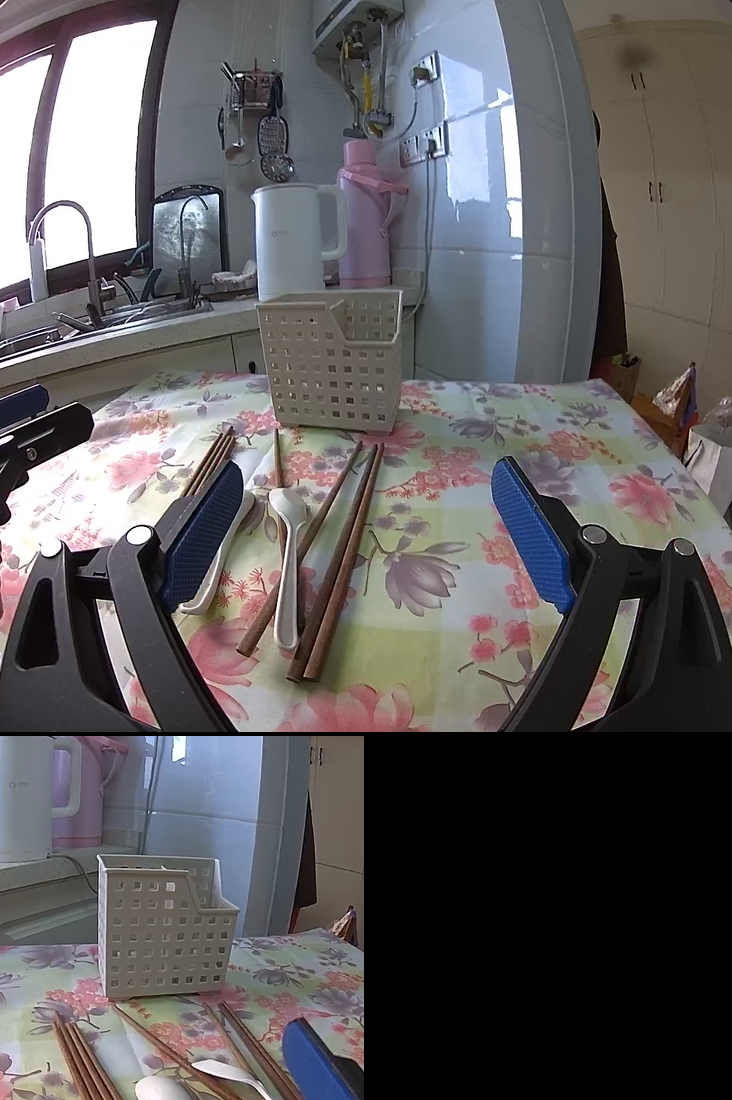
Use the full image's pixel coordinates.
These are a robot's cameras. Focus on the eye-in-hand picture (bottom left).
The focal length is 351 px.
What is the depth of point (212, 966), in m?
0.388
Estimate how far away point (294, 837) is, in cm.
80.9
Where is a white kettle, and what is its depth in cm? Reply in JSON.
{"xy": [18, 797], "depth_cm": 57.8}
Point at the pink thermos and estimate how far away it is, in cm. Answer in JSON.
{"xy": [90, 775], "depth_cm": 77.0}
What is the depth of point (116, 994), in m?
0.378
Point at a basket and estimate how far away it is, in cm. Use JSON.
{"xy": [163, 939], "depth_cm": 36.4}
